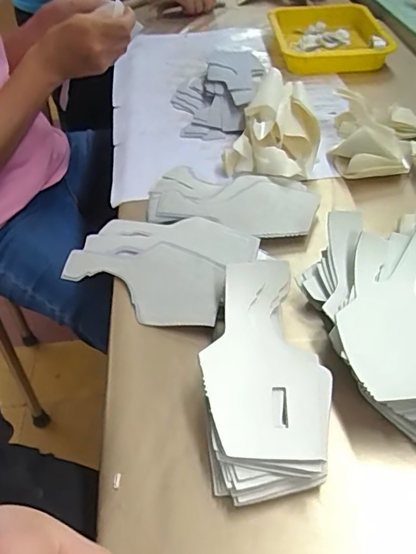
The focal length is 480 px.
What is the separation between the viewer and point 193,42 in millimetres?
944

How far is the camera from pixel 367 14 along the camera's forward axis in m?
0.884

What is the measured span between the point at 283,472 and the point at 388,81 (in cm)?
66.8

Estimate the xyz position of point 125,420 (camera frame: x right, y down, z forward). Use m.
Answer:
(-0.069, 0.121, 0.403)

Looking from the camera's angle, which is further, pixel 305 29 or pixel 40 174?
pixel 305 29

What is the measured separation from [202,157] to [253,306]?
0.981 feet

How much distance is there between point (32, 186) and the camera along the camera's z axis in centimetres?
78.6

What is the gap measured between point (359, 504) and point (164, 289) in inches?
10.25

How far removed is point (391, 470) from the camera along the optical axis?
1.167 ft

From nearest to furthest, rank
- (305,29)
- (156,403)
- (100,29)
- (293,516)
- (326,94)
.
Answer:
(293,516) < (156,403) < (100,29) < (326,94) < (305,29)

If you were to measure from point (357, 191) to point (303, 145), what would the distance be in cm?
9.1

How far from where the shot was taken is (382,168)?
1.889 feet

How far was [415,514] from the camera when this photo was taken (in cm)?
33.1

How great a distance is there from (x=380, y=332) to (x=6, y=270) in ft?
1.990

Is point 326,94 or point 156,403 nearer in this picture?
point 156,403

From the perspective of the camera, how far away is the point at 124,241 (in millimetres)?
533

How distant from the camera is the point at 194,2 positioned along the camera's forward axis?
3.367 ft

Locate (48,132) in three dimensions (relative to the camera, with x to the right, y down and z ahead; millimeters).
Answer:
(-271, -246, 838)

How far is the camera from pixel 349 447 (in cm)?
37.1

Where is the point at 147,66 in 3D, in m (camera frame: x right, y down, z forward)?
(-0.107, -0.375, 0.875)

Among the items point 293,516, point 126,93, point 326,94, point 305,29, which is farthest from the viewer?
point 305,29

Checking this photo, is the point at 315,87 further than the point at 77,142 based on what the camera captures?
No

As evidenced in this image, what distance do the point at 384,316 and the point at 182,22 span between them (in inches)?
32.91
